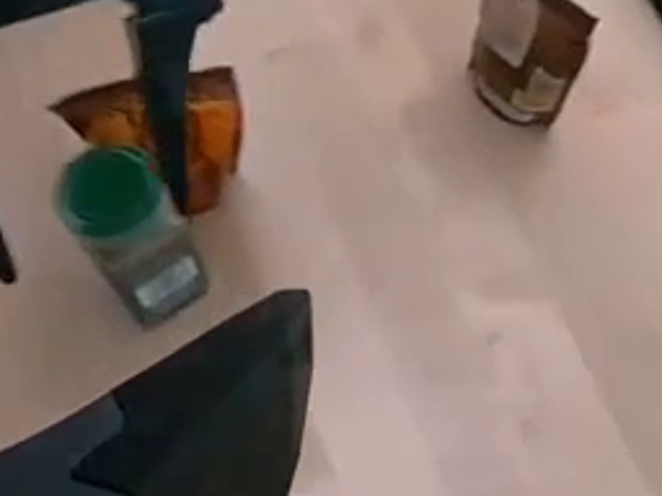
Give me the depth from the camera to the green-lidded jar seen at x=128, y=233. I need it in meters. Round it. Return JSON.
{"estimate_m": 0.36}

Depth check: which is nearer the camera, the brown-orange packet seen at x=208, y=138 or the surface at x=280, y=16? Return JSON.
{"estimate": "brown-orange packet seen at x=208, y=138"}

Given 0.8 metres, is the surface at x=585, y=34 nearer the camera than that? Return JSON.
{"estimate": true}

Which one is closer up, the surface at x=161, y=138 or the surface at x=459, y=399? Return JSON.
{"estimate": "surface at x=161, y=138"}

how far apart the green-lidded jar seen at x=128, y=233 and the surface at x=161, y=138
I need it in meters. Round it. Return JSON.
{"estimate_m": 0.07}

